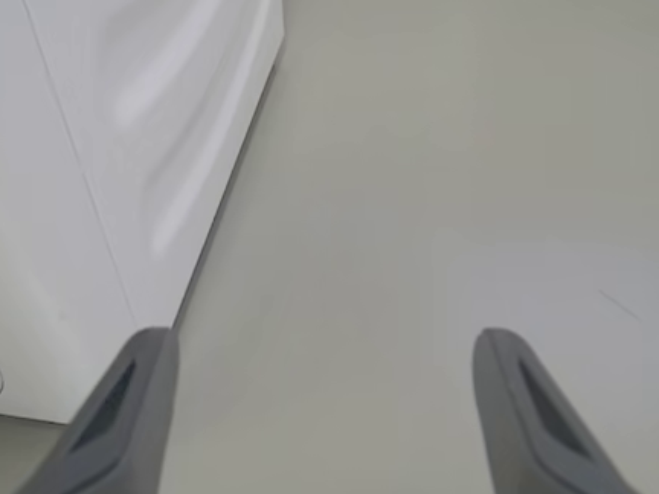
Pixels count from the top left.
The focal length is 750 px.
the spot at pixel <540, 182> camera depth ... 53 cm
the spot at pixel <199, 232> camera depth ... 46 cm
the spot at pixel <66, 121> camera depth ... 28 cm
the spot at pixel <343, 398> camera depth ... 41 cm
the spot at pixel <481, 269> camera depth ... 48 cm
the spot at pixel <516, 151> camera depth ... 55 cm
